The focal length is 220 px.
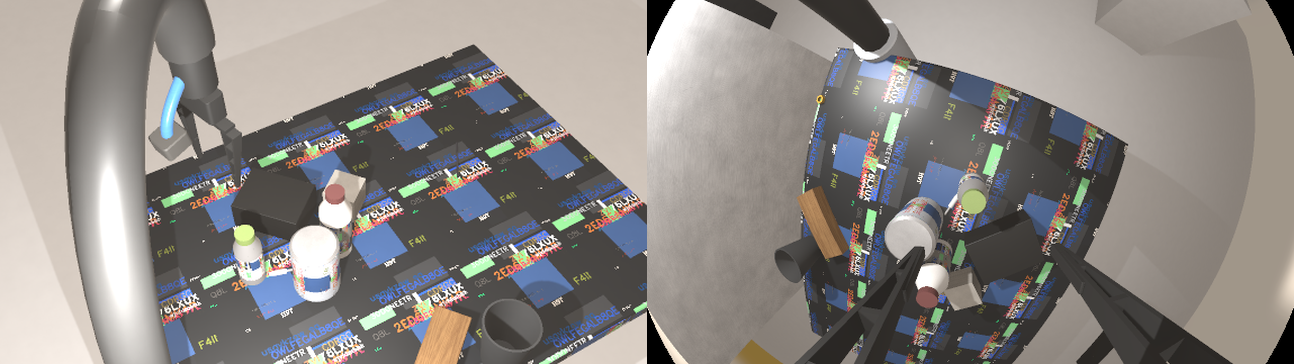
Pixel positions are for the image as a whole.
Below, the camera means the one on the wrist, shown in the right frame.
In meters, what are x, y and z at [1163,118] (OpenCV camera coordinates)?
(1.574, -0.516, 1.213)

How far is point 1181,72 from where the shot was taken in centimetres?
112.7

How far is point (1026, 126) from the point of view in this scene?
359mm

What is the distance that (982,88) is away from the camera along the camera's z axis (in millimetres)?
347

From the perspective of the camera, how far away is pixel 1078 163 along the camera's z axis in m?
0.372

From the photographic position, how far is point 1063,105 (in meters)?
1.205

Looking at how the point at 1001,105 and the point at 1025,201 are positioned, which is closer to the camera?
the point at 1001,105

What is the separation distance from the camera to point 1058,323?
60.06 inches

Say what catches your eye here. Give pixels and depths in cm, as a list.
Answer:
- plug (951, 203): 37.3 cm
- cup (800, 255): 32.0 cm
- bottle (972, 196): 26.2 cm
- block (963, 289): 35.4 cm
- can (915, 227): 27.4 cm
- box (1004, 247): 33.9 cm

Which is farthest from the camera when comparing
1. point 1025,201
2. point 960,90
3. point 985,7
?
point 985,7

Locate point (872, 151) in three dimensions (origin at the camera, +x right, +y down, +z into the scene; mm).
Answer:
(-180, -54, 363)

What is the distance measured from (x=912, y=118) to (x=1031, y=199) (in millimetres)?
256

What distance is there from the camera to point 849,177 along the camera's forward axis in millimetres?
370

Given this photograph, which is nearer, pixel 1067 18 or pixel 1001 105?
pixel 1001 105

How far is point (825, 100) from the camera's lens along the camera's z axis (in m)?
0.342

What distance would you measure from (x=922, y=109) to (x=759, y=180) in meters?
0.464

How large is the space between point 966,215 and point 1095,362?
2472 millimetres

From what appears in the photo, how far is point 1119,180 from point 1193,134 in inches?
45.26
